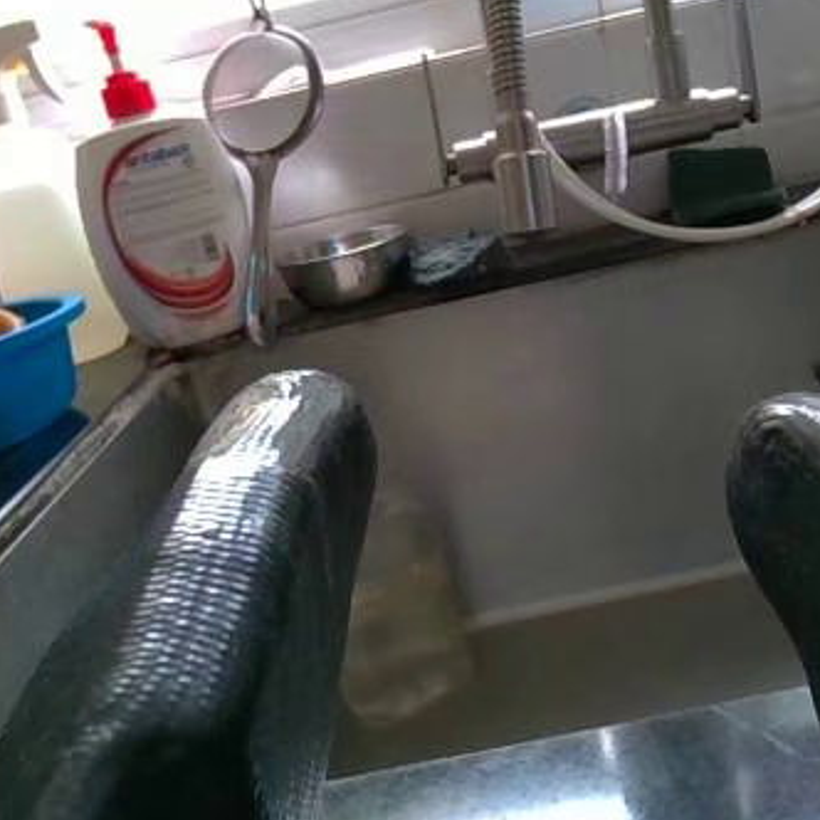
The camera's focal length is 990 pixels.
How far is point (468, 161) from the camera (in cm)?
59.3
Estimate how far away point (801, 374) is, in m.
0.62
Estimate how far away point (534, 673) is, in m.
0.61
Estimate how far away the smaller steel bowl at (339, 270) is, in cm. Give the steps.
Real size: about 7.7 cm
Opposite edges: (287, 284), (409, 253)
Size in the image = sqrt((409 - 287)^2 + (284 - 253)^2) = 126 px
Depth = focal length * real size / size in the image = 990 * 7.7 / 126 = 60.5 cm
